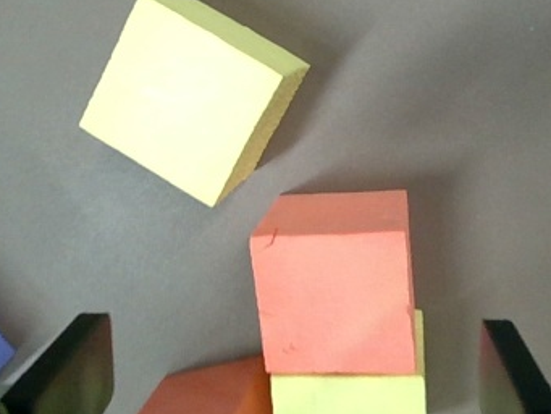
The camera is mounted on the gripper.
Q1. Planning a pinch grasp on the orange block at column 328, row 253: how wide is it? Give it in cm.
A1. 6 cm

